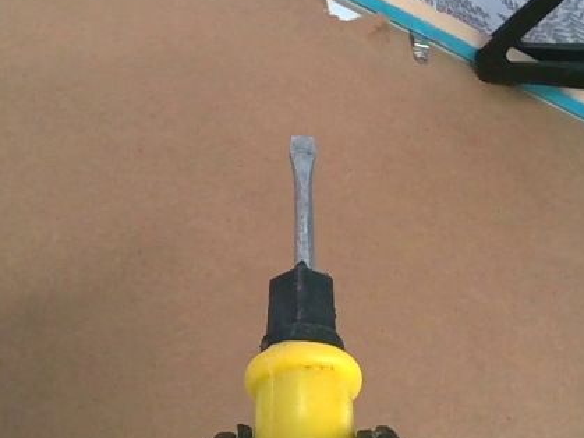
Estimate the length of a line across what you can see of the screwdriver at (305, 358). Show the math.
True span ≈ 1.6 cm
Edge pixels: (252, 360), (352, 358)
Span in pixels = √((352 − 252)² + (360 − 358)²) = 100 px
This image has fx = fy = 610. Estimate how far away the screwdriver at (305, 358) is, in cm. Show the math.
Depth = focal length × true span ÷ span in pixels = 610 × 1.6 ÷ 100 = 9.8 cm
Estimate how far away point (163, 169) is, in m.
0.234
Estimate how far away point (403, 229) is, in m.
0.255
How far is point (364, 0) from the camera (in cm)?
31.1
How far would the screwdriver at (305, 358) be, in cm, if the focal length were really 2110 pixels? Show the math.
Depth = focal length × true span ÷ span in pixels = 2110 × 1.6 ÷ 100 = 33.8 cm
